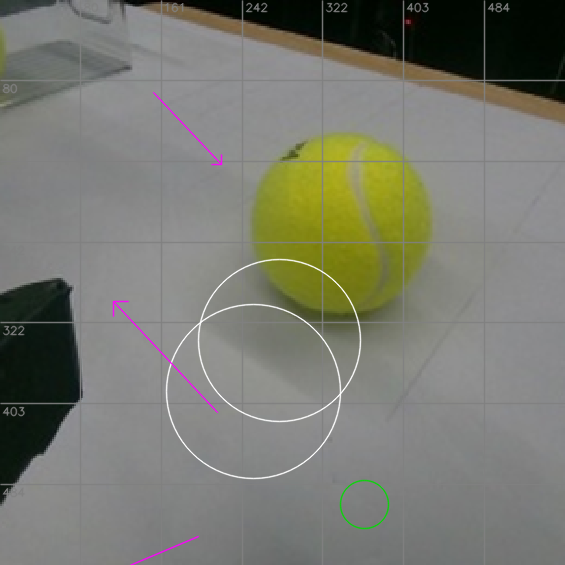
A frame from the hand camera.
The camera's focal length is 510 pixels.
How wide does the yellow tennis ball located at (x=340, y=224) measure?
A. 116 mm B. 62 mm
B
